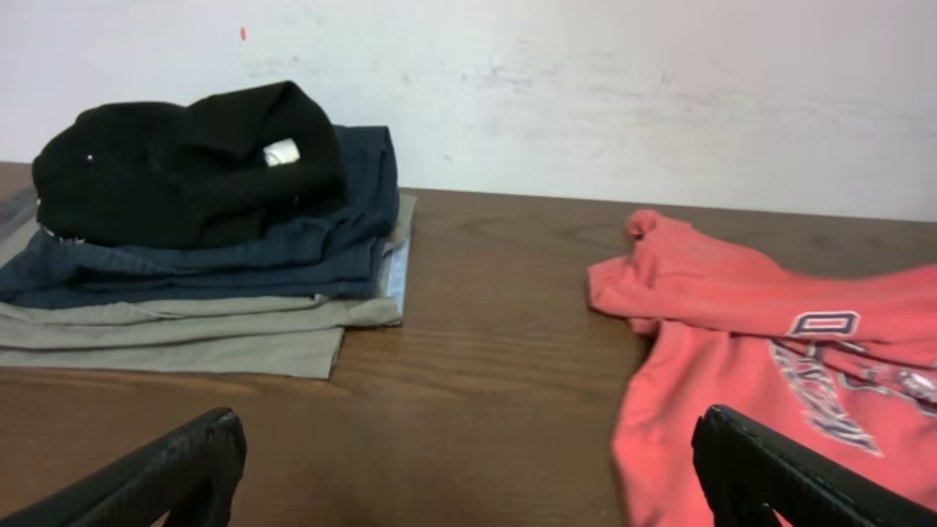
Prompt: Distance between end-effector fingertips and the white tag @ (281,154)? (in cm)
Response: 38.8 centimetres

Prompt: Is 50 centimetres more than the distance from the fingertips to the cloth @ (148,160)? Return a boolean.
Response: true

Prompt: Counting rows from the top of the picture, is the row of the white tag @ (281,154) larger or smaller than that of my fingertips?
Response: smaller

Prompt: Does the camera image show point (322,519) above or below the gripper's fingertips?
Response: below

